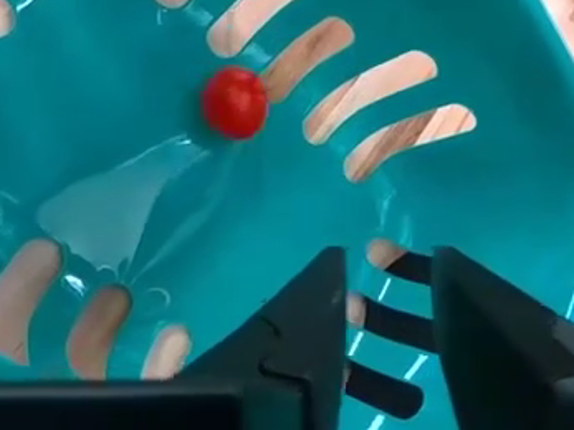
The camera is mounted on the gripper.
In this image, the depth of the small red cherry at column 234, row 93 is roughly 20 centimeters.
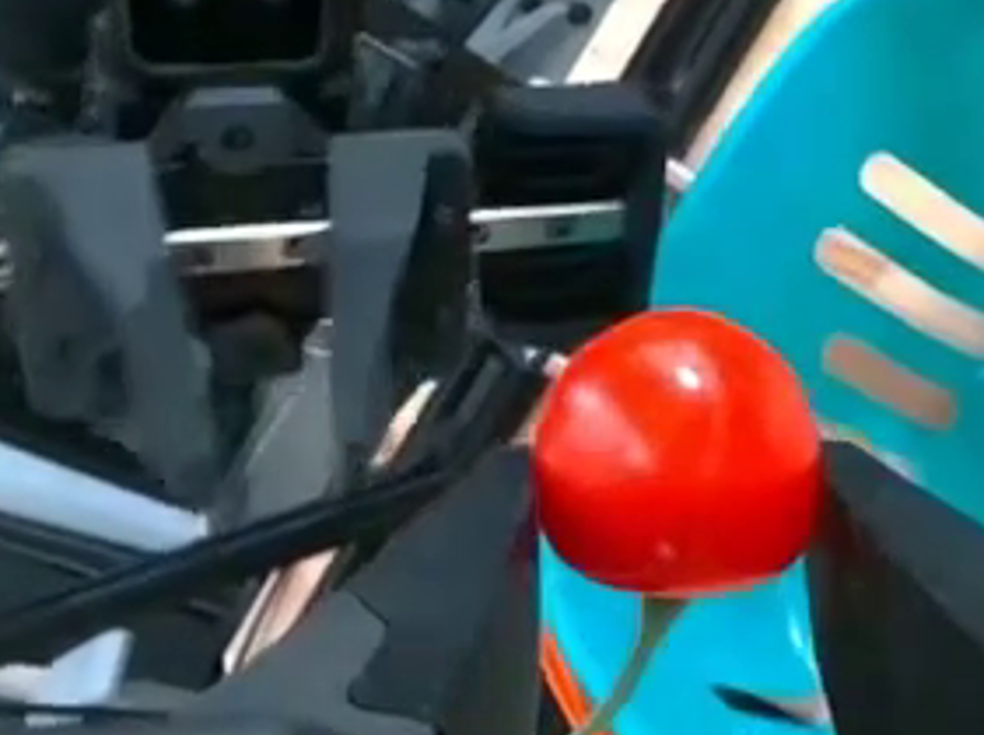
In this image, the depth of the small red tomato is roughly 9 centimeters.
